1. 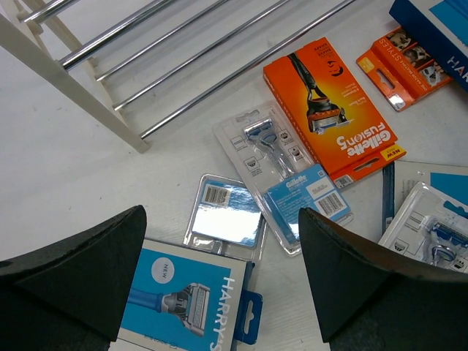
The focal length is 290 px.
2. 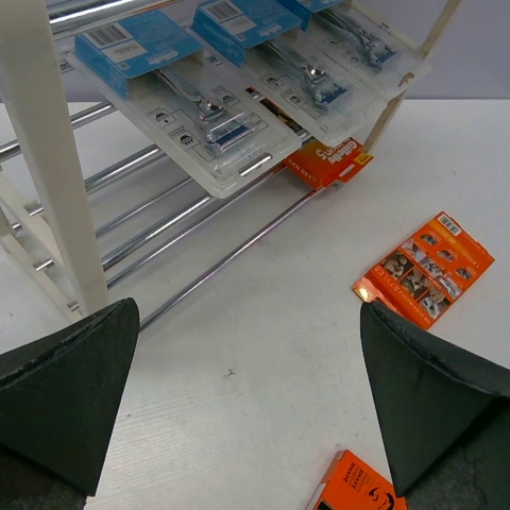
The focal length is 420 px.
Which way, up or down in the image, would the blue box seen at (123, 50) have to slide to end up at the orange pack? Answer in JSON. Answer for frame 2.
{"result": "down"}
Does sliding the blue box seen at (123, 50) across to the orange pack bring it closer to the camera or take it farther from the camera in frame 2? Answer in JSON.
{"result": "farther"}
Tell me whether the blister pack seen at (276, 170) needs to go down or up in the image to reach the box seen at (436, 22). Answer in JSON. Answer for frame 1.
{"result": "up"}
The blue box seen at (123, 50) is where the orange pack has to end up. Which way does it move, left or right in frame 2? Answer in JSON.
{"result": "left"}
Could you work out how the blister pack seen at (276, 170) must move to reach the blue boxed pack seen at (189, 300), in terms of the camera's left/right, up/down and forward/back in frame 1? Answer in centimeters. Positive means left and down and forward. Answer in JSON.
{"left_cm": 10.3, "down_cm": 14.2, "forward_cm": -5.8}
